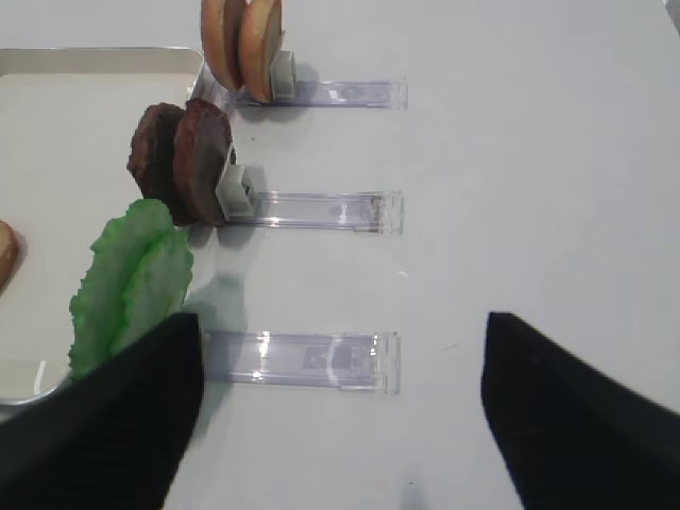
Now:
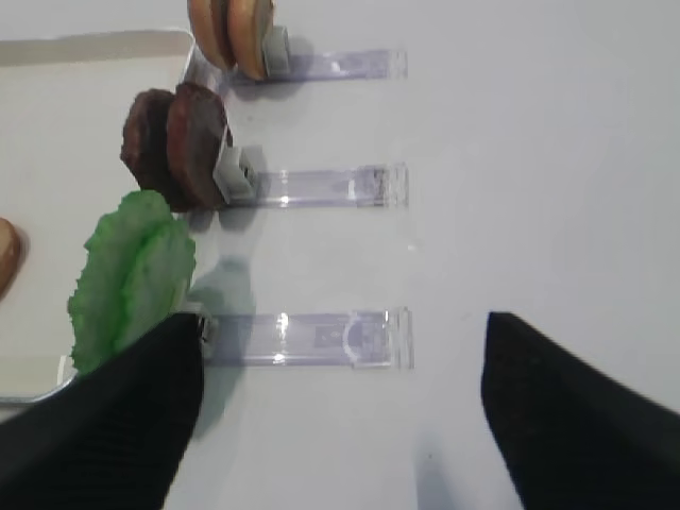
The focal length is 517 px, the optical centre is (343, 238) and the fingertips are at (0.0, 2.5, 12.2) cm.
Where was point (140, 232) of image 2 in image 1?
[144, 238]
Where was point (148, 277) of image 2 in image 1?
[148, 284]
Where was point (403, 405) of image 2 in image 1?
[387, 430]
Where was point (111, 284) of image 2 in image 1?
[112, 287]
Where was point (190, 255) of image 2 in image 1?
[188, 268]
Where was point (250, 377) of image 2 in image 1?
[238, 393]
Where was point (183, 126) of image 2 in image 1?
[190, 141]
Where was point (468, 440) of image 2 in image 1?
[449, 468]
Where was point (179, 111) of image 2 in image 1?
[187, 125]
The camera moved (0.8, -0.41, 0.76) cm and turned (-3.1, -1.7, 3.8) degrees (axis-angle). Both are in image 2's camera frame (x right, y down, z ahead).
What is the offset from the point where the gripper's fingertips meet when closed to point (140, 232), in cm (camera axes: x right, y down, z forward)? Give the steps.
Match in image 1: (144, 238)
Lens distortion: small
Without the rotation = (144, 238) rotated by (3.1, 1.7, -3.8) degrees = (161, 223)
Shift in x = 161 - 140 = 21 px
Pixels from centre = 161 - 343 = -182 px
Depth = (focal length · move right - pixels from centre · move ahead) / shift = (517 · 0.8 - (-182) · 0.76) / 21 = (413.6 - (-138.32)) / 21 = 551.92 / 21 = 26.3 cm
Right of the camera = (x - centre x) · depth / focal length = (140 - 343) · 26.3 / 517 = -10.3 cm
Down from the camera = (y - centre y) · depth / focal length = (232 - 238) · 26.3 / 517 = -0.3 cm
Offset = (right, down, depth) - fingertips = (-10.3, -0.3, 26.3) - (0.0, 2.5, 12.2) = (-10.3, -2.8, 14.1) cm
Would closing now pinch that exact spot? no
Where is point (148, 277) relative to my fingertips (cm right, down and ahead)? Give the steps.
Match in image 1: (148, 284)
Lens distortion: small
Without the rotation = (148, 284) rotated by (3.1, 1.7, -3.8) degrees = (169, 268)
Shift in x = 169 - 148 = 21 px
Pixels from centre = 169 - 343 = -174 px
Depth = (focal length · move right - pixels from centre · move ahead) / shift = (517 · 0.8 - (-174) · 0.76) / 21 = (413.6 - (-132.24)) / 21 = 545.84 / 21 = 26.0 cm
Right of the camera = (x - centre x) · depth / focal length = (148 - 343) · 26.0 / 517 = -9.8 cm
Down from the camera = (y - centre y) · depth / focal length = (277 - 238) · 26.0 / 517 = 2.0 cm
Offset = (right, down, depth) - fingertips = (-9.8, 2.0, 26.0) - (0.0, 2.5, 12.2) = (-9.8, -0.5, 13.8) cm
Would closing now pinch that exact spot? no
